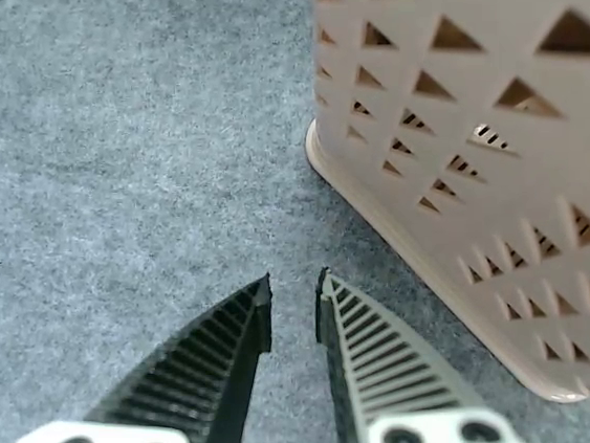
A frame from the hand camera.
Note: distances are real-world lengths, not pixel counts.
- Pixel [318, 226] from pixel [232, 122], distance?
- 5.8 cm
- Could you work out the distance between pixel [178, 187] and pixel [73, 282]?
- 5.3 cm
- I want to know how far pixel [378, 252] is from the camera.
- 18.2 cm
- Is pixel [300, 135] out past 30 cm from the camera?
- nope
